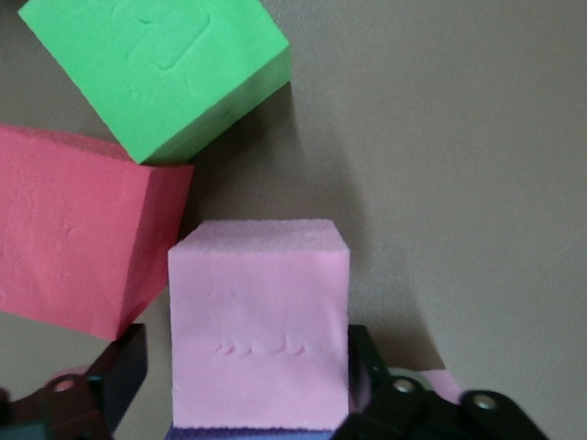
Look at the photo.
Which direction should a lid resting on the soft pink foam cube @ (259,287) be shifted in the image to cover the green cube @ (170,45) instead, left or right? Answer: left
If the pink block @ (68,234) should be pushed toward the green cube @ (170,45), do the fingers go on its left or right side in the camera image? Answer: left
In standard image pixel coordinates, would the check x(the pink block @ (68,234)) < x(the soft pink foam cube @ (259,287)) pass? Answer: yes
